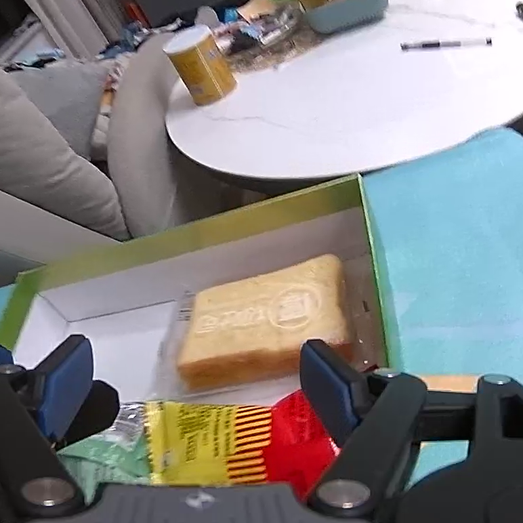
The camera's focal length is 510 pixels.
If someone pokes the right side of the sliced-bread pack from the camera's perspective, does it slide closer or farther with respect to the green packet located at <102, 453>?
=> closer
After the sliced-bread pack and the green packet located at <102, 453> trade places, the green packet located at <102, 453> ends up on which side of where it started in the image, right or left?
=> right
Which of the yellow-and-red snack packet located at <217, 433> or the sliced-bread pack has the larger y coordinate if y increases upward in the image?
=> the sliced-bread pack
